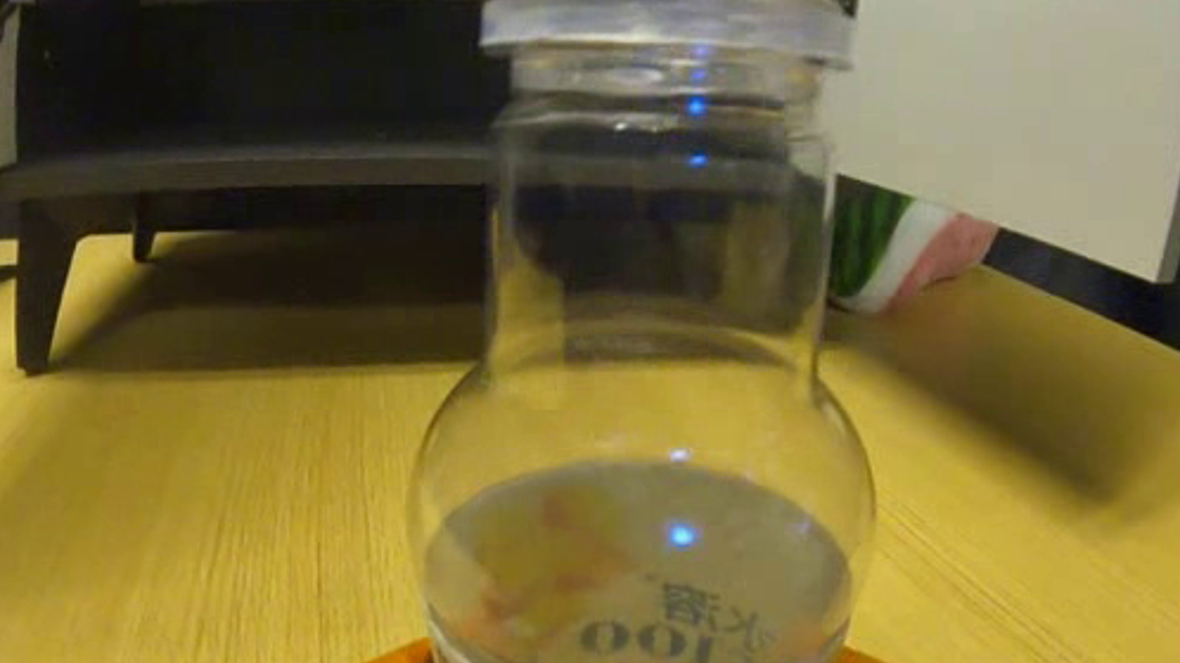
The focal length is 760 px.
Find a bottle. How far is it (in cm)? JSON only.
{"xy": [638, 477], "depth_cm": 8.0}
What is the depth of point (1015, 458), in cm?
36.0
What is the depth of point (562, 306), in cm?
8.2
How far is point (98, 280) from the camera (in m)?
0.485
